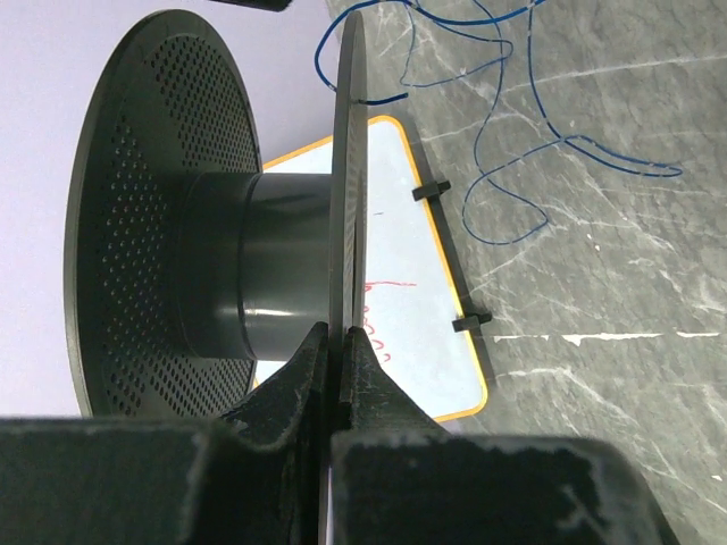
**How long would a straight line from point [148, 522] to point [108, 336] be? Measure in mm.**
115 mm

**Determine whether point [108, 336] is positioned at a distance of less than 320 mm from the camera.**
yes

**Of point [145, 242] and point [148, 522], which is a longer way from the camera?**
point [145, 242]

**Distance, point [624, 83] to point [341, 324]? Measure in mm.**
287 mm

**I'm trying to figure out how much farther back point [203, 152] is than point [341, 324]. Any idea? Measure in mm.**
59 mm

**am i right that point [624, 83] is further from camera than point [556, 363]**
no

**Now find how far point [203, 152] is from point [556, 363]. Measure in mm.**
382 mm

